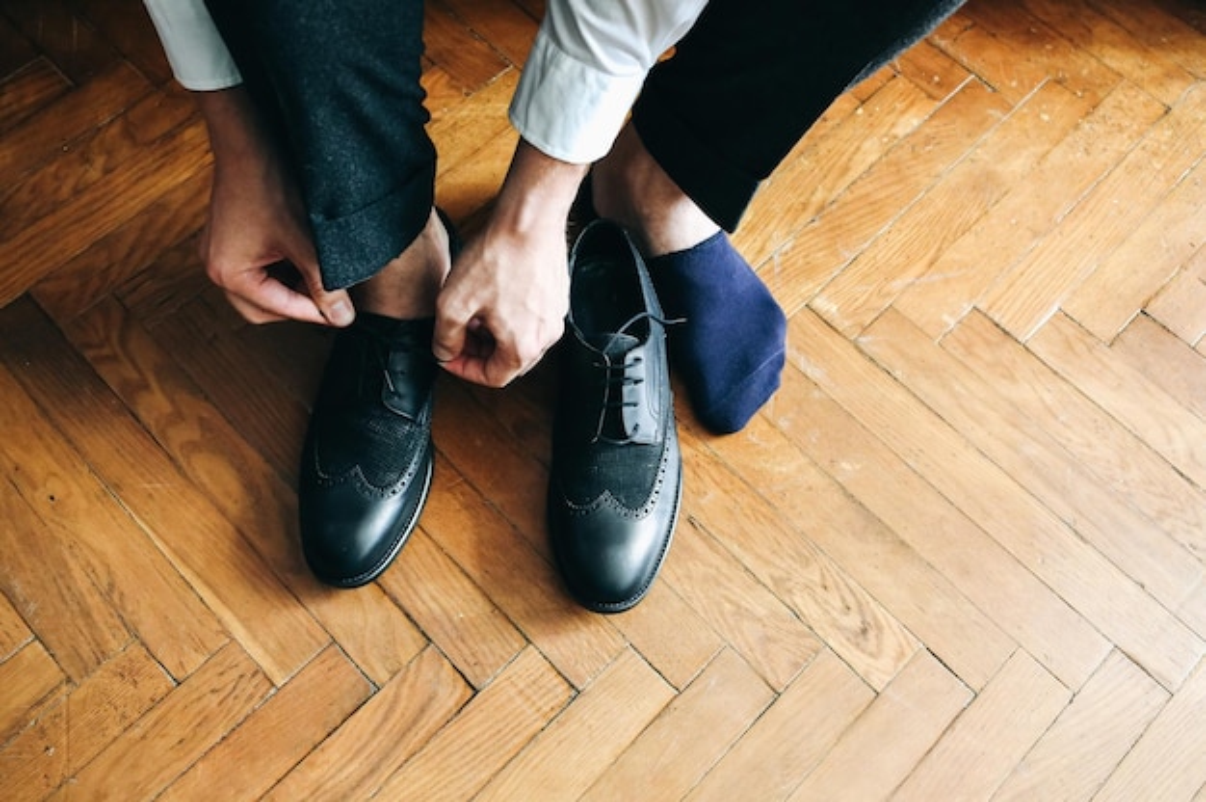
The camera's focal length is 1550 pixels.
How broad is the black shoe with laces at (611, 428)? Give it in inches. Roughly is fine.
4 in
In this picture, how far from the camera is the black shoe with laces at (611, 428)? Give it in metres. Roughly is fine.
1.23 m
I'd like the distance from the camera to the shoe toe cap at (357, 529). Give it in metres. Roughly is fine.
1.20 m
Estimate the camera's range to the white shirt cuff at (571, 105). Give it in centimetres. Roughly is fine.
106 cm
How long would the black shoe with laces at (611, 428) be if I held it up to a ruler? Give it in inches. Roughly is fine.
12 in
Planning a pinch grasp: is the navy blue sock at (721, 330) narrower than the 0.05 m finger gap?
No
